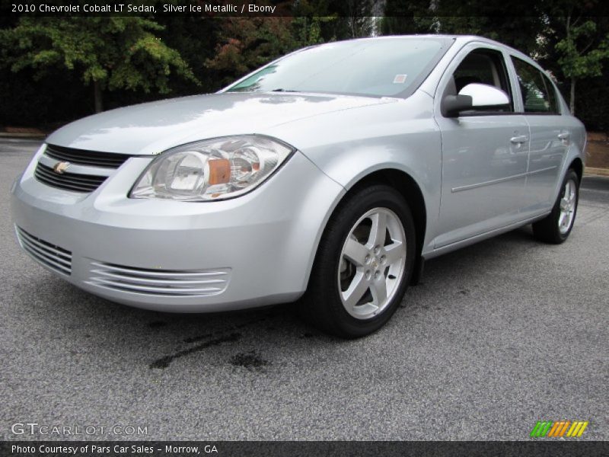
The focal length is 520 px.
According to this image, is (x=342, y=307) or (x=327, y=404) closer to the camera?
(x=327, y=404)

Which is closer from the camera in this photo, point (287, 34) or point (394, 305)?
point (394, 305)

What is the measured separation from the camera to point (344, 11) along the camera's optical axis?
821 inches

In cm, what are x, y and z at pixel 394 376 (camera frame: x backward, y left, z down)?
(-220, -38, 62)

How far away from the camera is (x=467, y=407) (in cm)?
200

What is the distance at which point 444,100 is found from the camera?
113 inches

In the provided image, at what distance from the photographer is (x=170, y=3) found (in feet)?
59.4

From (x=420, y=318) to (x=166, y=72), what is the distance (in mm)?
16499

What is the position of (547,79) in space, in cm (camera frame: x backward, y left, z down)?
(-439, -204, -125)

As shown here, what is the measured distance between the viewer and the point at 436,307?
301 cm

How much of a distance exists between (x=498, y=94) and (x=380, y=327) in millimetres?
1428

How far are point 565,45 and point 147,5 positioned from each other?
12565 millimetres

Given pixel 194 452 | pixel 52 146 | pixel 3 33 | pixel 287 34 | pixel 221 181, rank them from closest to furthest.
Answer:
pixel 194 452, pixel 221 181, pixel 52 146, pixel 3 33, pixel 287 34

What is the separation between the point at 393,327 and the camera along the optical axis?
2697 mm

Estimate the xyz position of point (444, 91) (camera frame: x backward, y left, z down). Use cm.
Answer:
(-293, -78, -77)

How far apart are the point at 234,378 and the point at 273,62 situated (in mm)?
2486

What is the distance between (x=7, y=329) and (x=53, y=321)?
20 cm

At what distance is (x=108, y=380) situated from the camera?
2064mm

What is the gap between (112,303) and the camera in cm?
275

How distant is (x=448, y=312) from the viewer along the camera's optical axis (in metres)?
2.93

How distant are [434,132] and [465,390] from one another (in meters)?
1.32

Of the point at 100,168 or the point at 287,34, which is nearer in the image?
the point at 100,168

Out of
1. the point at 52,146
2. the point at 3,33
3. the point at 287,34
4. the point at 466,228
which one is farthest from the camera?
the point at 287,34
